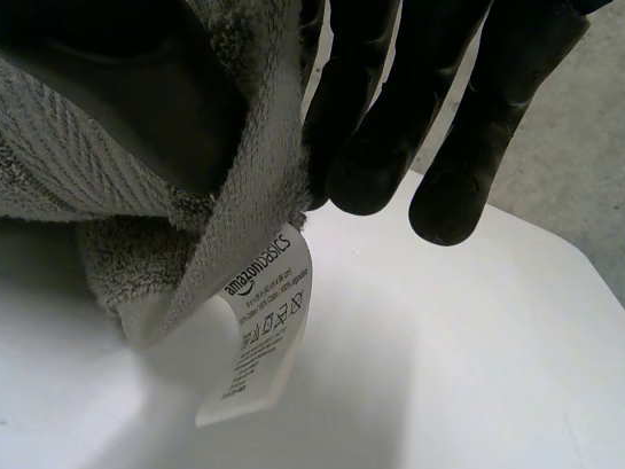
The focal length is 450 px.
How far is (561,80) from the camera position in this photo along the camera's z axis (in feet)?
1.924

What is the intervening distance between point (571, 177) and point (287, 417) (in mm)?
594

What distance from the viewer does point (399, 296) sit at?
294mm

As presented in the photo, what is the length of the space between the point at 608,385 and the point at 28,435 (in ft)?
1.065

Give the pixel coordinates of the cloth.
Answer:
(31,145)

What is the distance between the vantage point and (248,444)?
0.521ft

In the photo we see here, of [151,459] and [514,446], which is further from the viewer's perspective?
[514,446]

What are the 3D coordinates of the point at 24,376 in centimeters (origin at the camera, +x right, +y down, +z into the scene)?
(-9.7, 4.8, 14.8)

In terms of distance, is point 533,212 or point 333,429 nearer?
point 333,429

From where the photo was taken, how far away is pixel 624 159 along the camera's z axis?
599mm

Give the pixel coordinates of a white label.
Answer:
(260, 318)

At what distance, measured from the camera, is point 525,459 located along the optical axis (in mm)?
206

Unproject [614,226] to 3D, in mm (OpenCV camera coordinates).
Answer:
(416, -11, 629)

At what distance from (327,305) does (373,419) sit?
76 mm

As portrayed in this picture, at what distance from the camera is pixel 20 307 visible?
0.172 metres

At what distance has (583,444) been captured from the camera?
23.1cm

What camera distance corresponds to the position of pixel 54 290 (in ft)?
0.612

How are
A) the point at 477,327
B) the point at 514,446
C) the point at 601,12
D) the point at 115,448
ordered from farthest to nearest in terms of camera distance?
the point at 601,12
the point at 477,327
the point at 514,446
the point at 115,448

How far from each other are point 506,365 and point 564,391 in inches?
1.48
